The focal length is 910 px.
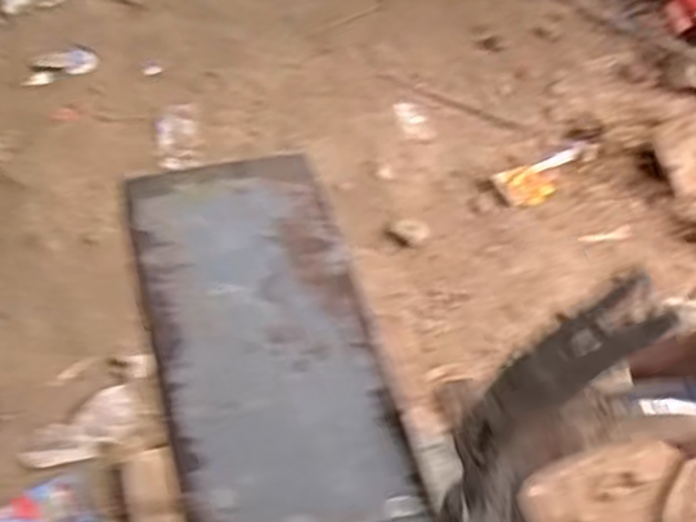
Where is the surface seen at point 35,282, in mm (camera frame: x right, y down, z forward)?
(-388, 26, 1106)

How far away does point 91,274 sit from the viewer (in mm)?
1117

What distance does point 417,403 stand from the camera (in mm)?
1001

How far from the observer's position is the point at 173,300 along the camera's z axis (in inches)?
23.91

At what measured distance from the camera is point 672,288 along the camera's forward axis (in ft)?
3.63

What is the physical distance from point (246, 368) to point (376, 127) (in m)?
0.73

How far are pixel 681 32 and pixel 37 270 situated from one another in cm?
96.3

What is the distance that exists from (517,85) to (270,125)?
0.35 meters

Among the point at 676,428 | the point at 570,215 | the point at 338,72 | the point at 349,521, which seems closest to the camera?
the point at 676,428

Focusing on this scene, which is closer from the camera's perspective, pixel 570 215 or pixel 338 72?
pixel 570 215

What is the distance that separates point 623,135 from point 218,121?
0.55 m

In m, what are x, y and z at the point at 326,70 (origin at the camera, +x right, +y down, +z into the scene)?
(-0.032, -0.277, 1.334)

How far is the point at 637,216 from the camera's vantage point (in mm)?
1159

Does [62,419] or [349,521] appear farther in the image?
[62,419]

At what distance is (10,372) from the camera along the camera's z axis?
1.04 meters

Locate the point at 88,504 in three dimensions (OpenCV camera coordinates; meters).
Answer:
(-0.275, 0.258, 0.938)

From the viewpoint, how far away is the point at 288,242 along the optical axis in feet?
2.12

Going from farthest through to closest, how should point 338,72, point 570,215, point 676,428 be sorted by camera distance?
point 338,72 → point 570,215 → point 676,428

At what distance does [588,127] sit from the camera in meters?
1.26

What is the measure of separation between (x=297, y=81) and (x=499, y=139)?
11.81 inches

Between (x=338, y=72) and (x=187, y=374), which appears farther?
(x=338, y=72)

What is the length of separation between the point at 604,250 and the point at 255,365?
26.50 inches

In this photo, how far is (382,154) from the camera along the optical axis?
123.1cm
